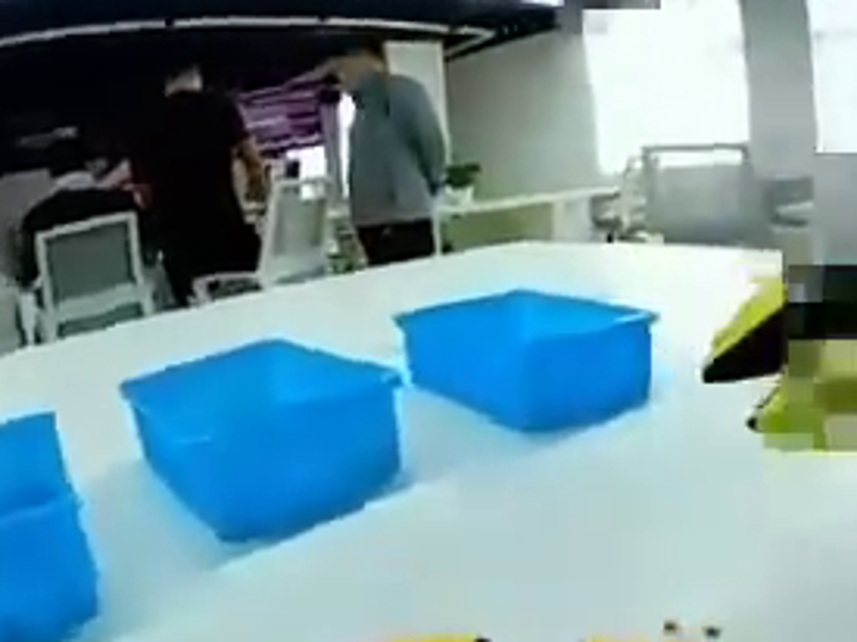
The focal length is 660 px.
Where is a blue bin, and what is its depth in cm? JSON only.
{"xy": [543, 363], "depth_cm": 37.6}
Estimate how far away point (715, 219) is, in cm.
227.0
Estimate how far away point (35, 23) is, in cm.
319.3
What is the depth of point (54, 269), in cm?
210.5
